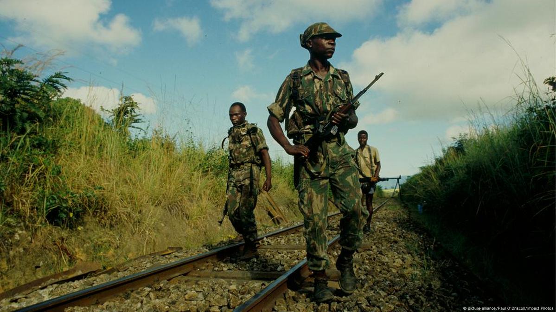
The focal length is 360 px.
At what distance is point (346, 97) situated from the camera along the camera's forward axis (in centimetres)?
341

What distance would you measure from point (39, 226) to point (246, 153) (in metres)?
2.85

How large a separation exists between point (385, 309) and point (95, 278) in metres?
3.15

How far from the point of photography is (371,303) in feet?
10.1

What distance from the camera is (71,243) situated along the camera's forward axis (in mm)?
4926

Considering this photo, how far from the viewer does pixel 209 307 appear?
311 cm

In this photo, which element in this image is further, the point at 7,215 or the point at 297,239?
the point at 297,239

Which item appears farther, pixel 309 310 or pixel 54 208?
pixel 54 208

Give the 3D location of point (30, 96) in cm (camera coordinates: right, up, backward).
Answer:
(-388, 93, -570)

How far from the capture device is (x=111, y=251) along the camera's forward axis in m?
5.17

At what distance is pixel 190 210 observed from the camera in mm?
7109

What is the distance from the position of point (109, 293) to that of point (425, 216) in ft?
32.7

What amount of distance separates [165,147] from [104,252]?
10.7 ft

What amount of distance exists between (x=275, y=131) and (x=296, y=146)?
0.30m

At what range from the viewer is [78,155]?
583 cm

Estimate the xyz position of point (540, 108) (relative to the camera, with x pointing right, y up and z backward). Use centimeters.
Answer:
(332, 61, -459)

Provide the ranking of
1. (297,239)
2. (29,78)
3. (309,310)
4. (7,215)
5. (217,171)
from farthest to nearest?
1. (217,171)
2. (297,239)
3. (29,78)
4. (7,215)
5. (309,310)

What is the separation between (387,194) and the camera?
117ft

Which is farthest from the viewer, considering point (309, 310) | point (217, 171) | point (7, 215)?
point (217, 171)

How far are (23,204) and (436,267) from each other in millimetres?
5214

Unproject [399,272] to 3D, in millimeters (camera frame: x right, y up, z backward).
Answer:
(1384, -1334, -4137)

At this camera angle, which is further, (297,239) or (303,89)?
(297,239)

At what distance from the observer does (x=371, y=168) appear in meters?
7.63
